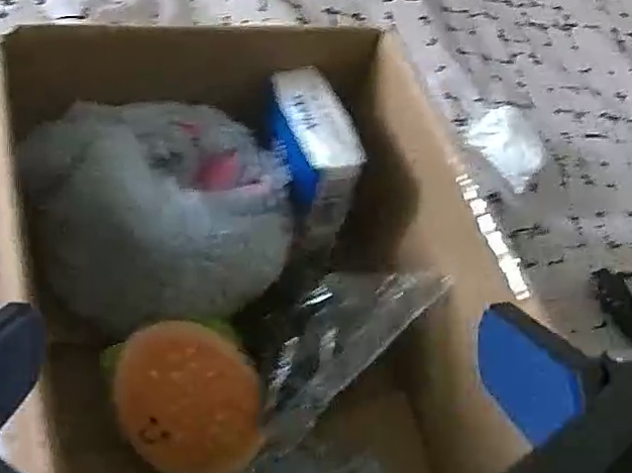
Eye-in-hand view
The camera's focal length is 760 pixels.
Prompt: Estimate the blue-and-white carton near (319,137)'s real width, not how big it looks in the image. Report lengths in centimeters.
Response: 2.9 cm

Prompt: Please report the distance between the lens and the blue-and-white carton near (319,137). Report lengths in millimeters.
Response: 273 mm

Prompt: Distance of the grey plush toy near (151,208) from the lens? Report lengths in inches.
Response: 9.6 in

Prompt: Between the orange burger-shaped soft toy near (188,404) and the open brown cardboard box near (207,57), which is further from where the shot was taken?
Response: the open brown cardboard box

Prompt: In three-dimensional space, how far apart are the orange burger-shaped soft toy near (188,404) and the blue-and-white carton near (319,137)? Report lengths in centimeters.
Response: 10.6 cm

